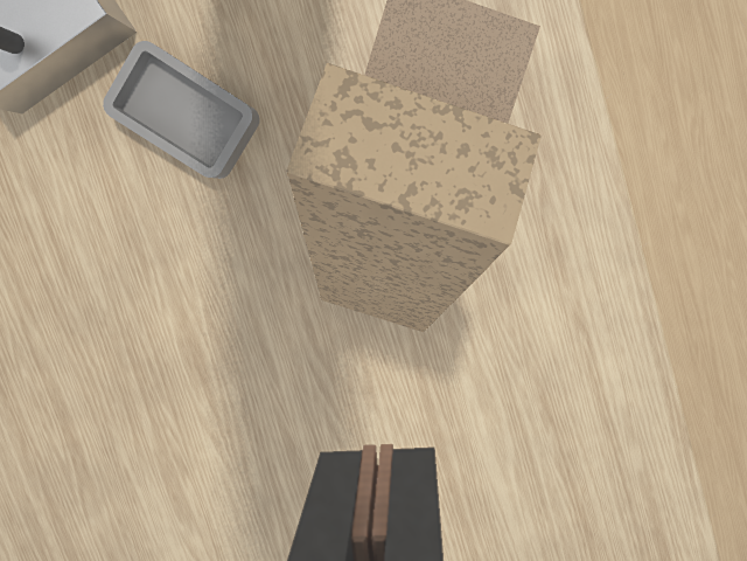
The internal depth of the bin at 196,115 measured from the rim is 0.013 meters.
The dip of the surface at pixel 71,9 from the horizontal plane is 0°.
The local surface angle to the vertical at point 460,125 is 70°.
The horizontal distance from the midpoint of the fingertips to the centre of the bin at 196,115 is 0.179 meters.
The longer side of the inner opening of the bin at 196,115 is 0.073 meters.
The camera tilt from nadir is 8°.
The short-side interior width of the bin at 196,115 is 0.042 meters.
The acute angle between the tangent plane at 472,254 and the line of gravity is 20°.
